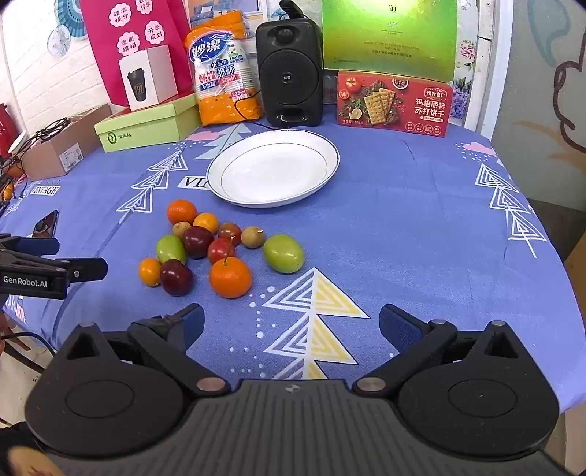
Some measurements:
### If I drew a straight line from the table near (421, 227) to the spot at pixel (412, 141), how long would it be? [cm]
about 22.7 centimeters

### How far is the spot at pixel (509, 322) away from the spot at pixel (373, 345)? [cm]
about 15.0 centimeters

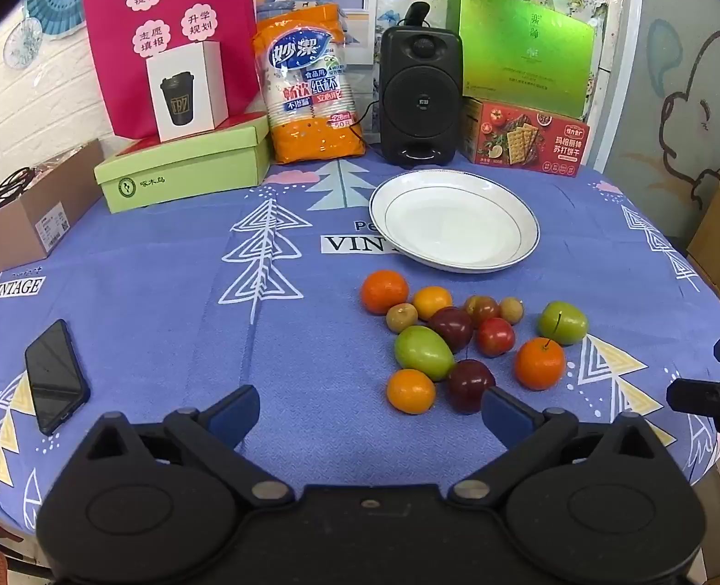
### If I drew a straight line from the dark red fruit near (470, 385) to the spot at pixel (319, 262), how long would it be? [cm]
about 19.7 centimeters

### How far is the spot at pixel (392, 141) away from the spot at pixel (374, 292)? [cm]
about 31.1 centimeters

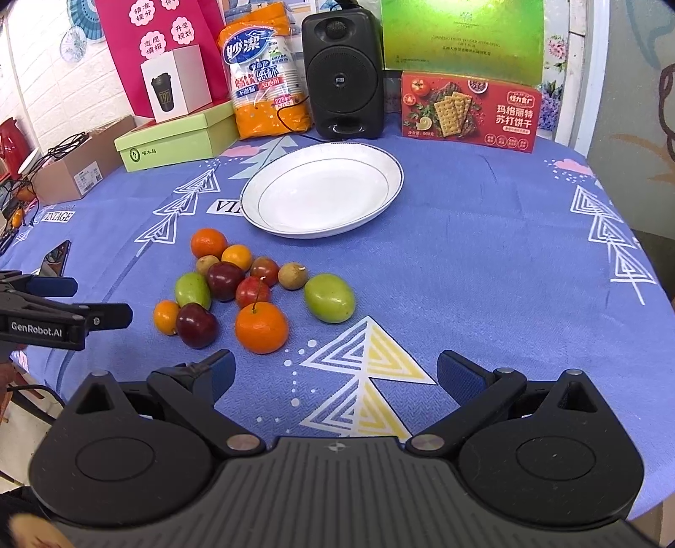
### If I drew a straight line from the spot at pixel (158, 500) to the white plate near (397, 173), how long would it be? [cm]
about 37.4 centimeters

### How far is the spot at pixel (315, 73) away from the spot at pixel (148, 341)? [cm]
about 44.1 centimeters

